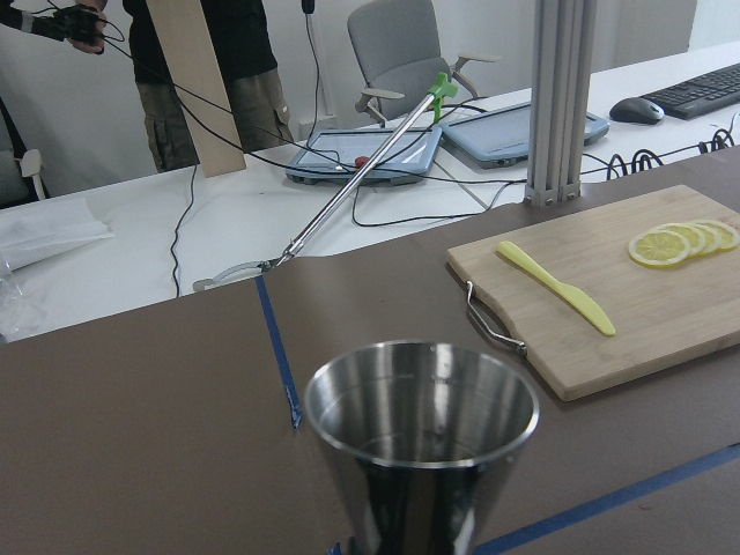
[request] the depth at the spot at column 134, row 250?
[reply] 95.9 centimetres
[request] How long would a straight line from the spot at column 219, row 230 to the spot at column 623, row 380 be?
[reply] 74.4 centimetres
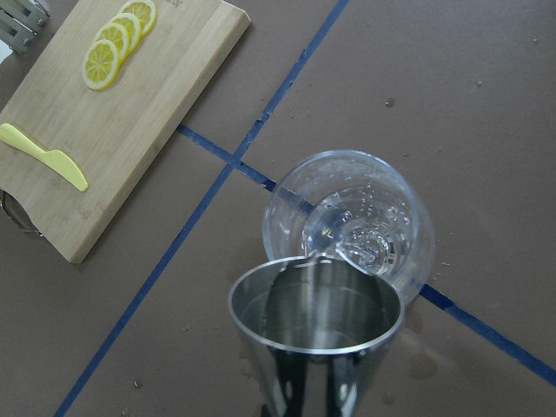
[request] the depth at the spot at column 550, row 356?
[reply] 29.2 centimetres
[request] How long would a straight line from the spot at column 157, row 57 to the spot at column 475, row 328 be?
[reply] 41.8 centimetres
